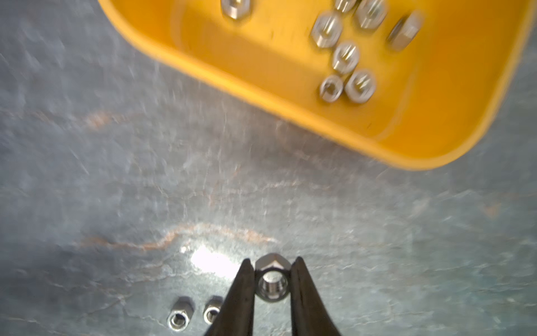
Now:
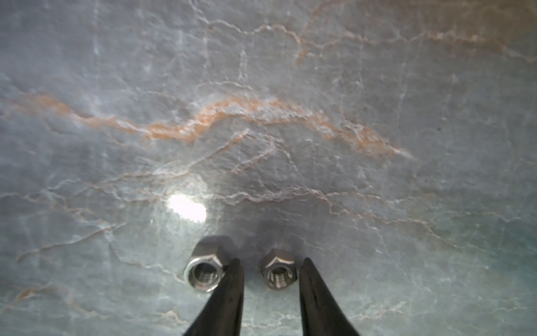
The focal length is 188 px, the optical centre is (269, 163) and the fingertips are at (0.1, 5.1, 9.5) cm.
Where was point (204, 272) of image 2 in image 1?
[178, 319]
